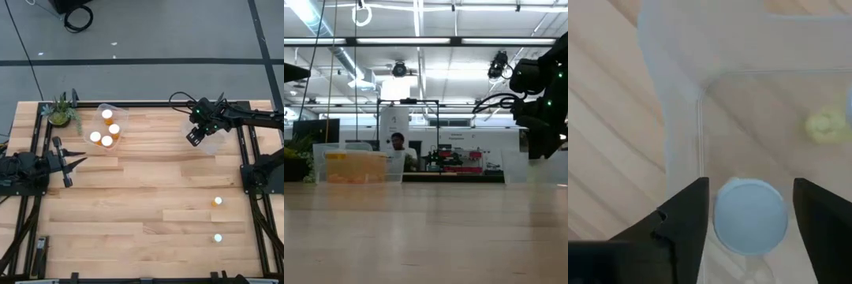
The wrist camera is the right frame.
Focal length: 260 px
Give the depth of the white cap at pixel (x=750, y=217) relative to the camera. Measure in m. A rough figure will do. 0.09 m.
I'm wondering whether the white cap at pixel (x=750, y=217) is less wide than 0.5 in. no
